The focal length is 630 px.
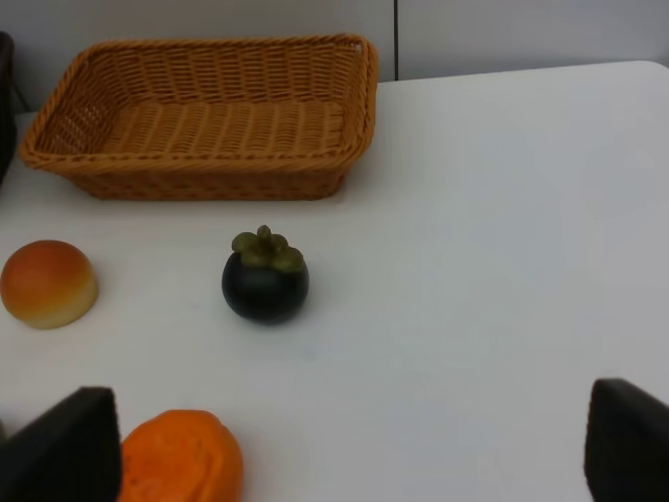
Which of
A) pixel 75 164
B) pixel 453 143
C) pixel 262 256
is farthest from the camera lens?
pixel 453 143

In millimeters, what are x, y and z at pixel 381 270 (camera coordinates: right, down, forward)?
(38, 12, 490)

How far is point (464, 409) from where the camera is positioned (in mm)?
402

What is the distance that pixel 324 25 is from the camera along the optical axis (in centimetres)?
67.1

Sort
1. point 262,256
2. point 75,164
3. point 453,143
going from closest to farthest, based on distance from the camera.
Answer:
point 262,256 < point 75,164 < point 453,143

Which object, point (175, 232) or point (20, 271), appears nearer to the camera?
point (20, 271)

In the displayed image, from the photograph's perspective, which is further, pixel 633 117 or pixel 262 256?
pixel 633 117

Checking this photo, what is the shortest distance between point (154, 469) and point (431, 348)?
195 mm

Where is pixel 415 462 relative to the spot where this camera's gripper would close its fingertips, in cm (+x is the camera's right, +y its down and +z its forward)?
(4.5, 9.4, 26.1)

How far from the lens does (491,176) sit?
1.815 ft

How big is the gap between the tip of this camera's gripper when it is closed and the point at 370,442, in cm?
28.6

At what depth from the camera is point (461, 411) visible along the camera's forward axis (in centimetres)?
40.1

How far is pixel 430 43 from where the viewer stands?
0.683m

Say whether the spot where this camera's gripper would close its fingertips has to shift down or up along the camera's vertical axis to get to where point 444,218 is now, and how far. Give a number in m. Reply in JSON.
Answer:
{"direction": "up", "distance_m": 0.062}

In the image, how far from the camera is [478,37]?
67.7 cm

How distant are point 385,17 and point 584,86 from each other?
214 mm

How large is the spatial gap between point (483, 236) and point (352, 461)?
21.3 centimetres

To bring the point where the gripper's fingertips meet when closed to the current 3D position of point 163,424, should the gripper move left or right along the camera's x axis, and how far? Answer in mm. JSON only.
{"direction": "left", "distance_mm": 101}

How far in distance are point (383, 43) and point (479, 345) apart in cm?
38.7

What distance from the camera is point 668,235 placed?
1.598 feet

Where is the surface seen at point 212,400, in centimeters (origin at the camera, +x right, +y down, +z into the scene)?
(-8.0, 9.7, 42.3)

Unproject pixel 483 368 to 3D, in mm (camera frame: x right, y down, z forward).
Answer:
(101, 76, 422)

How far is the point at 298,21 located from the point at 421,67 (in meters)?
0.145

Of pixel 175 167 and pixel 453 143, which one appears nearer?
pixel 175 167

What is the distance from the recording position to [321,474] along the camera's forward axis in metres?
0.381

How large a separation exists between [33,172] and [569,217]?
1.621 feet

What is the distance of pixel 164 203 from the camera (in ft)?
1.862
